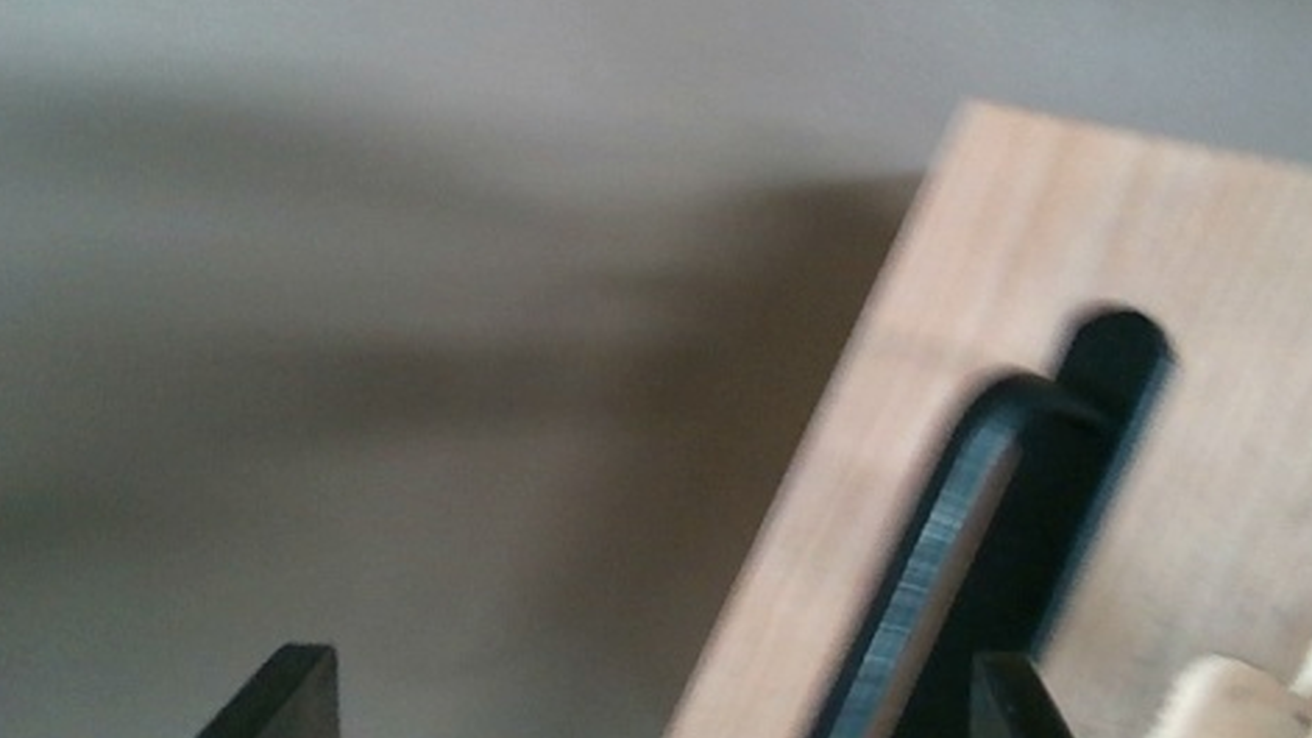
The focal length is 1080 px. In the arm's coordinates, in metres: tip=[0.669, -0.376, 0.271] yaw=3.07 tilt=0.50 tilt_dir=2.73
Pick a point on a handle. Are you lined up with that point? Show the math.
Handle: at (942, 644)
Where the gripper would land: (336, 190)
Gap right in the image ~ 0.066 m
Gap up in the image ~ -0.036 m
Image right, in the arm's axes = (cos(yaw), sin(yaw)) = (cos(3.07), sin(3.07)) = (-0.997, 0.072)
Image up, in the arm's axes = (-sin(yaw), cos(yaw)) = (-0.072, -0.997)
Move = gap right * image right + gap up * image up = 0.066 * (-0.997, 0.072) + (-0.036) * (-0.072, -0.997) = (-0.063, 0.041) m
Goal = tip + move = (0.669, -0.376) + (-0.063, 0.041) = (0.606, -0.335) m
Length of the move = sqrt((-0.063)**2 + 0.041**2) = 0.075 m
Lined up (within 0.02 m)? 0.075 >= 0.02, so no
